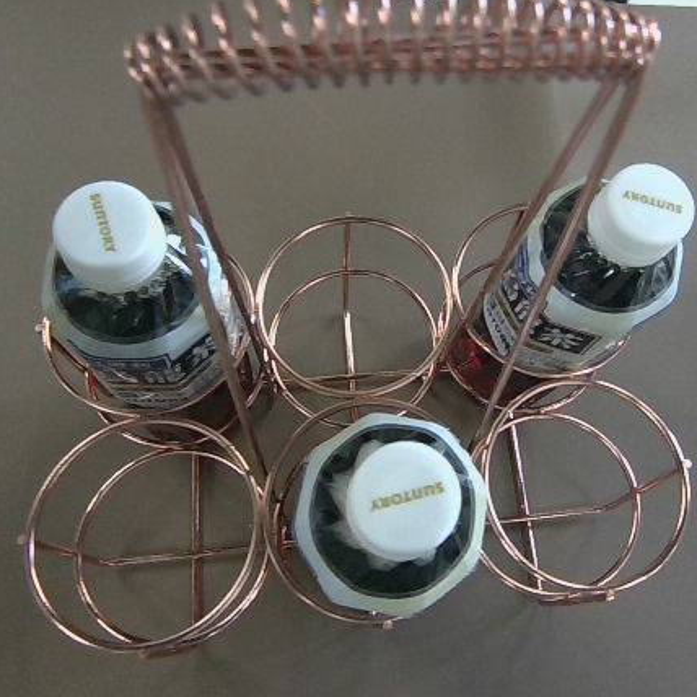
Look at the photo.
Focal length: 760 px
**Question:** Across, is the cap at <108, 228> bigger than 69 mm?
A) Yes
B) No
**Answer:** B)

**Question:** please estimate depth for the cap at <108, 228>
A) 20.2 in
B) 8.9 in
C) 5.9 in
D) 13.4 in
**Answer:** B)

